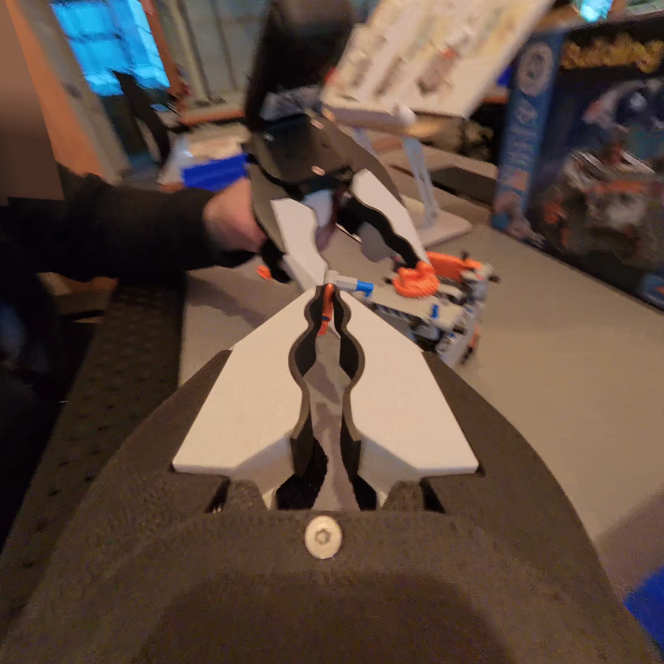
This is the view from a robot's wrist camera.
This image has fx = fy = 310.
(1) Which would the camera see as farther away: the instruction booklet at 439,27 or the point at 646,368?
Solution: the instruction booklet at 439,27
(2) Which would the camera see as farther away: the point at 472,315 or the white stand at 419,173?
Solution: the white stand at 419,173
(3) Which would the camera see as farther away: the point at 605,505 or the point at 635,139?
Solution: the point at 635,139
